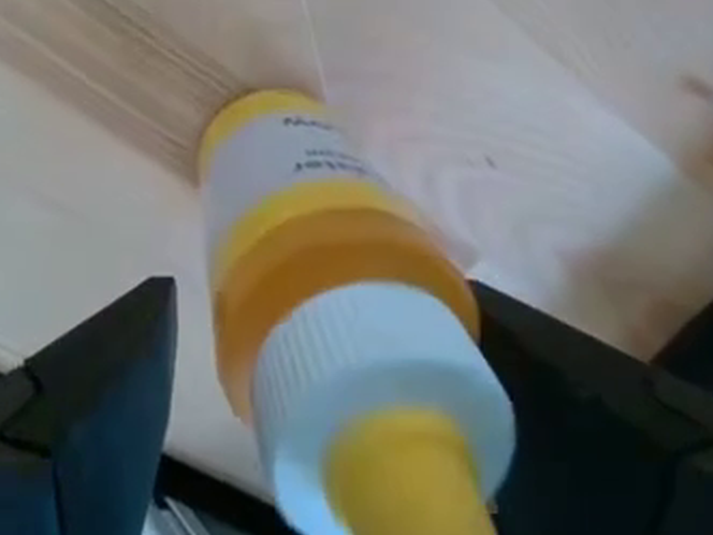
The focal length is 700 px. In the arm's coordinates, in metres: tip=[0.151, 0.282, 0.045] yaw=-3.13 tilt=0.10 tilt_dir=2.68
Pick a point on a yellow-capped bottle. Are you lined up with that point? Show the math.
Yellow-capped bottle: at (333, 314)
Going straight down, the gripper lands at: (276, 168)
Offset right in the picture ~ -0.005 m (measured parallel to the ground, though from here the point appears right of the landing spot)
Offset up in the picture ~ 0.018 m (measured parallel to the ground, though from here the point appears below the landing spot)
Picture right, in the arm's axes = (cos(yaw), sin(yaw)) = (cos(-3.13), sin(-3.13)) = (-1.000, -0.012)
Picture up, in the arm's axes = (-sin(yaw), cos(yaw)) = (0.012, -1.000)
Move = offset right * picture right + offset up * picture up = -0.005 * (-1.000, -0.012) + 0.018 * (0.012, -1.000) = (0.005, -0.018) m
New position = tip + move = (0.151, 0.282) + (0.005, -0.018) = (0.156, 0.264) m
Length of the move = sqrt(0.005**2 + (-0.018)**2) = 0.019 m
Lined up (within 0.02 m)? 0.019 < 0.02, so yes
